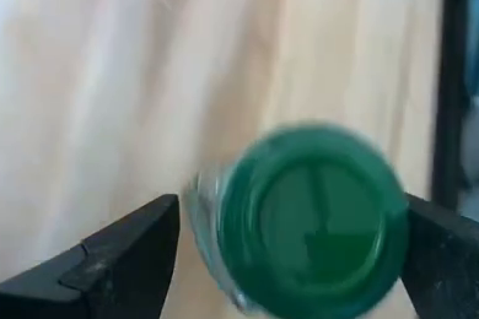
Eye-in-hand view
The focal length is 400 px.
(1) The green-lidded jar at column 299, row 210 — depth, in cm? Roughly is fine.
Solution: That's 9 centimeters.
